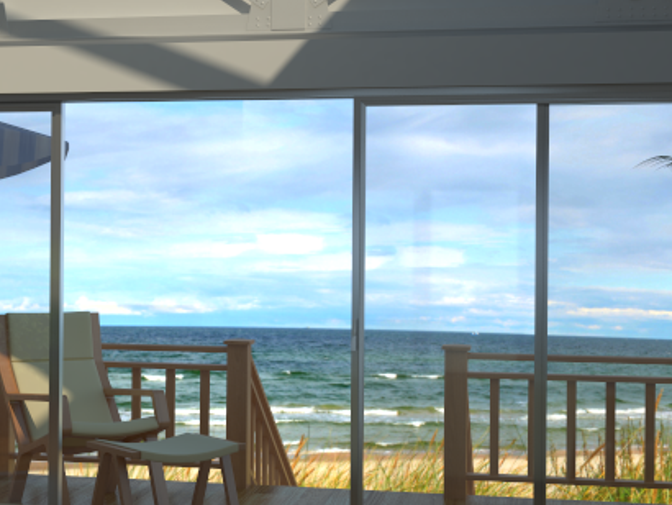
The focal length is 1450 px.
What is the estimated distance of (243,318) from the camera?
12.7 metres

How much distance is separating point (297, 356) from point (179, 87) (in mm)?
6843

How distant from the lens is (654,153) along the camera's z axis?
5.87 meters

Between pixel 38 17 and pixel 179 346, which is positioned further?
pixel 179 346

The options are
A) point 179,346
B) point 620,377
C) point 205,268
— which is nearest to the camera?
point 620,377

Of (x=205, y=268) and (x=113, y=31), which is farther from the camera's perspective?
(x=205, y=268)

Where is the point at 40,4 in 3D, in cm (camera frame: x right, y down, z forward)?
(-128, -108, 621)

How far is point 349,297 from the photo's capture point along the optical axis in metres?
12.7

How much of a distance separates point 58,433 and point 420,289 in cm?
168

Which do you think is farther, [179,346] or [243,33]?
[179,346]

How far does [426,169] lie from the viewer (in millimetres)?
5975

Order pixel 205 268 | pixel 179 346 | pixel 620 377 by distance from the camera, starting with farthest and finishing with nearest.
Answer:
1. pixel 205 268
2. pixel 179 346
3. pixel 620 377

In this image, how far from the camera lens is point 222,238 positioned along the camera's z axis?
498 inches

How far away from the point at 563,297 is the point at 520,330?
8.3 inches

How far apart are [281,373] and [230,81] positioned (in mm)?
6905

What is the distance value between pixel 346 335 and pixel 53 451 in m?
6.58

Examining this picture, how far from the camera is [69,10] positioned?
6.20 meters

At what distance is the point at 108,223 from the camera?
12.5 metres

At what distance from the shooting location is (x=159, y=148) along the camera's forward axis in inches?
496

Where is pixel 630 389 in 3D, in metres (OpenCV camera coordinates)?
(1.15, 0.54, 5.88)

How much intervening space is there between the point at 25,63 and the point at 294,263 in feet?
21.9

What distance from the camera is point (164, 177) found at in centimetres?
1261

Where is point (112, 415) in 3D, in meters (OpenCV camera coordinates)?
(-1.21, 0.88, 7.80)
